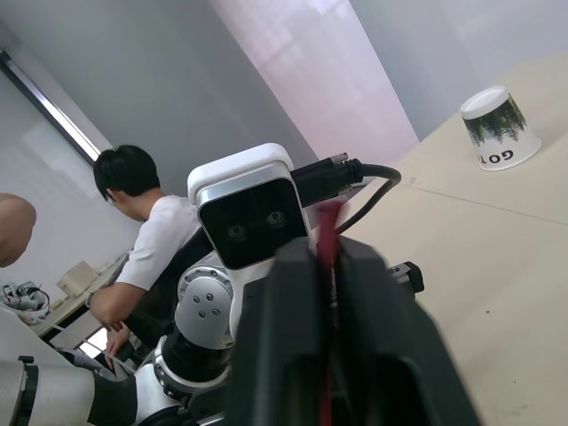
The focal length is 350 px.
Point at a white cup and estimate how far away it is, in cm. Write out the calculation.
Location: (501, 137)
Opposite edges: (480, 92), (516, 164)
Apparent size = √((516 − 480)² + (164 − 92)²) = 80 px
Physical size ≈ 10.7 cm
Depth = focal length × physical size / apparent size = 350 × 10.7 / 80 = 46.8 cm
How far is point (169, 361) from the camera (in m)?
0.27
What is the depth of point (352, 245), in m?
0.09
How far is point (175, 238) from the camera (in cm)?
113.5
